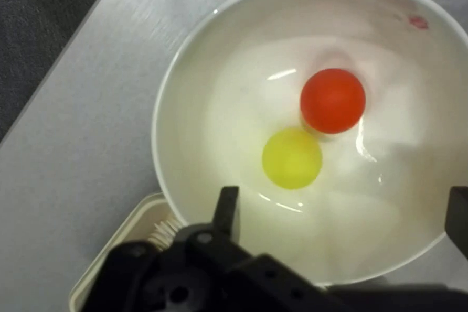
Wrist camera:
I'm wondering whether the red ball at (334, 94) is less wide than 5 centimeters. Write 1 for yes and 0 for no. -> 1
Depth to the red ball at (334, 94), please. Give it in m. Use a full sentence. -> Relative to the camera, the red ball at (334, 94) sits at a depth of 0.222 meters.
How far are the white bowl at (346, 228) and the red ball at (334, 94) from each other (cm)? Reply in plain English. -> Straight-line distance, the white bowl at (346, 228) to the red ball at (334, 94): 9.0 centimeters.
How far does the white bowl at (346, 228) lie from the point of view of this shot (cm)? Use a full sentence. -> The estimated depth of the white bowl at (346, 228) from the camera is 25.4 centimeters.
